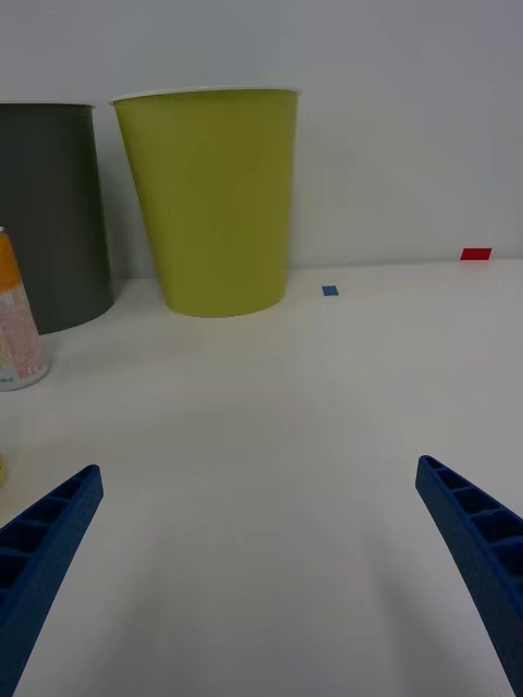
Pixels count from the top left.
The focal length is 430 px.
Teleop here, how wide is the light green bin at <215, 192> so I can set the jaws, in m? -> 0.167 m
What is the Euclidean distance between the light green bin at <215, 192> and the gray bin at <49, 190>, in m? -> 0.166 m
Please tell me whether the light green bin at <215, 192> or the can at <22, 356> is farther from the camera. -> The light green bin
